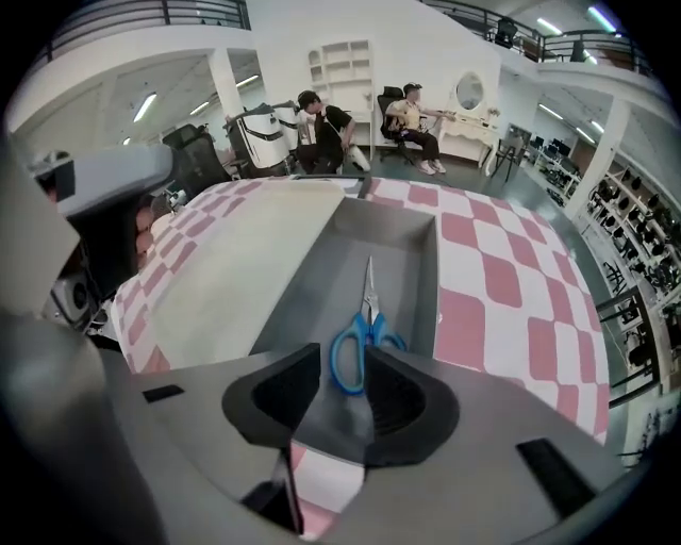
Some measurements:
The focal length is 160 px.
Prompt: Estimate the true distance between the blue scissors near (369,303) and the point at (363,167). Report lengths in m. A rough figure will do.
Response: The distance separating the blue scissors near (369,303) and the point at (363,167) is roughly 2.19 m.

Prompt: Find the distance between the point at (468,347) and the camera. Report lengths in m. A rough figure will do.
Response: Measured from the camera, the point at (468,347) is 0.13 m away.

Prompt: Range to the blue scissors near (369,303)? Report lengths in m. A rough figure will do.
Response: The estimated depth of the blue scissors near (369,303) from the camera is 0.17 m.

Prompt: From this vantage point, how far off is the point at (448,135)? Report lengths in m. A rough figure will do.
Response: As far as I can tell, the point at (448,135) is 1.83 m from the camera.

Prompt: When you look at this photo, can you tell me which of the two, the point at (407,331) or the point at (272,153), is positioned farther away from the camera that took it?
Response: When the point at (407,331) and the point at (272,153) are compared by camera distance, the farther is the point at (272,153).

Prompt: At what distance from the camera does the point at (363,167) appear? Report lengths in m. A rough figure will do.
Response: The distance between the lens and the point at (363,167) is 1.89 m.

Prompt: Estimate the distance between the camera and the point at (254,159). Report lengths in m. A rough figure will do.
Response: The distance between the lens and the point at (254,159) is 1.83 m.

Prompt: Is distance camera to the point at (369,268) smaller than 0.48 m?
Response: Yes.

